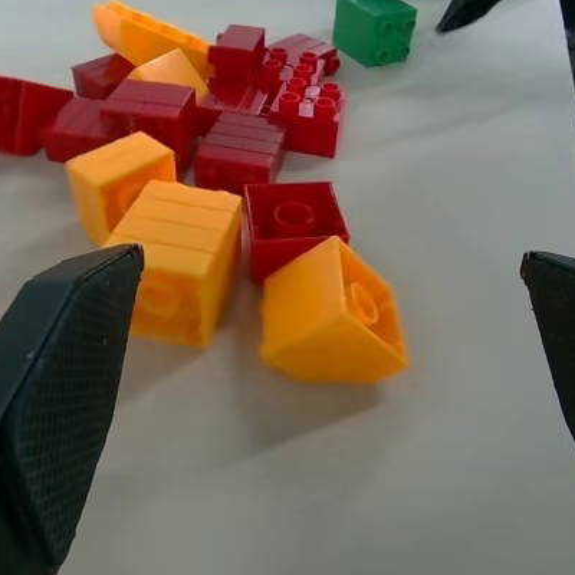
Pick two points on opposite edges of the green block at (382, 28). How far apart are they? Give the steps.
Actual size ~ 4.6 cm
Endpoints: (335, 22), (411, 32)
Size in pixels = sqrt((411 - 335)**2 + (32 - 22)**2) = 77 px
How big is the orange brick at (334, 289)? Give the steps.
Actual size ~ 3.9 cm
Endpoints: (334, 237), (334, 383)
Size in pixels = 383 - 237 = 146 px
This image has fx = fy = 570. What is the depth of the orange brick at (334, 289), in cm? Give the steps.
Distance from the camera = focal length * actual size / size in pixels = 570 * 3.9 / 146 = 15.2 cm
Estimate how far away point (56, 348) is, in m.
0.066
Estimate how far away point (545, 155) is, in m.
0.258
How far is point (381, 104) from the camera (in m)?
0.290
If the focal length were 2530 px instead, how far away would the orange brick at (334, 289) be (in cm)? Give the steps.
Distance from the camera = focal length * actual size / size in pixels = 2530 * 3.9 / 146 = 67.6 cm
